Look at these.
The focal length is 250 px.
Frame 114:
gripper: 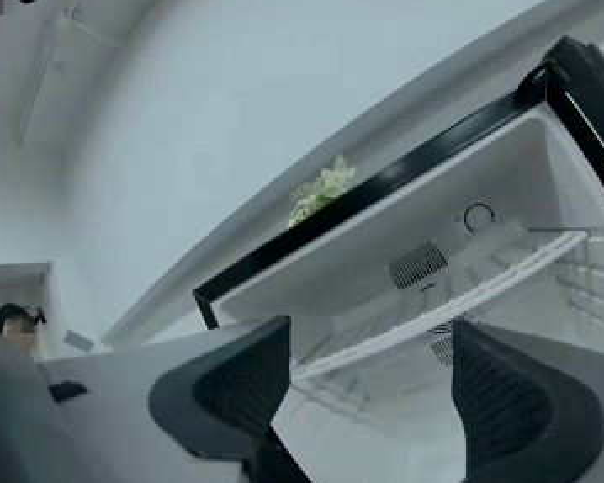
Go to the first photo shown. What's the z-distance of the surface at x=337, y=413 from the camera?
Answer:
The depth is 32.4 centimeters.
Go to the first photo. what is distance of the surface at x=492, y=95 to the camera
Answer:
I'd estimate 49.6 centimeters.
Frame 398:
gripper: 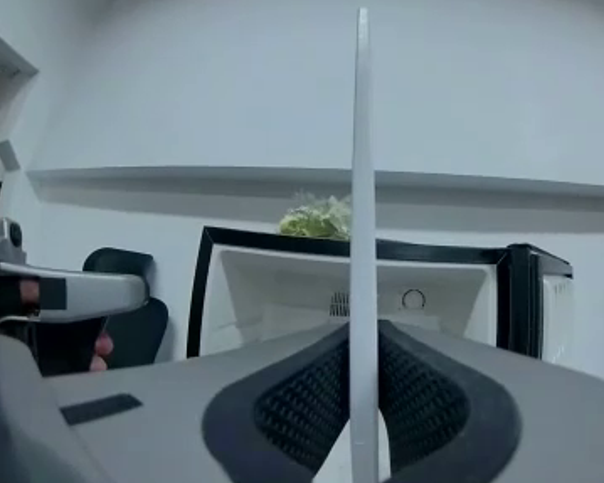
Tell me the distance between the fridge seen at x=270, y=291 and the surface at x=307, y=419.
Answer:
Estimated: 44.4 centimeters.
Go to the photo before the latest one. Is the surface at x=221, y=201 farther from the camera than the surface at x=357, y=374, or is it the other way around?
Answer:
the surface at x=221, y=201
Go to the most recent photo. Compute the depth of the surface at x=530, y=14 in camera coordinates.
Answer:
61.0 centimeters.
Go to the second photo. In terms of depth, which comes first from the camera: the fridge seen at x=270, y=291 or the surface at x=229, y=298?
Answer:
The surface at x=229, y=298 is closer.
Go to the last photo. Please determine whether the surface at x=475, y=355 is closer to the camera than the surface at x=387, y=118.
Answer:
Yes.
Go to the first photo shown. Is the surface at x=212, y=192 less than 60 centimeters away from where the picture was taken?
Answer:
No.
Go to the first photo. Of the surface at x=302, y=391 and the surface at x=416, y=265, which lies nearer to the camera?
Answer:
It's the surface at x=302, y=391.
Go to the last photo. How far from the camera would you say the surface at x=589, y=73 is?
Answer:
Roughly 51.0 centimeters from the viewpoint.
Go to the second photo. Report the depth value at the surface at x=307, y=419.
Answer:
Depth: 8.2 centimeters.
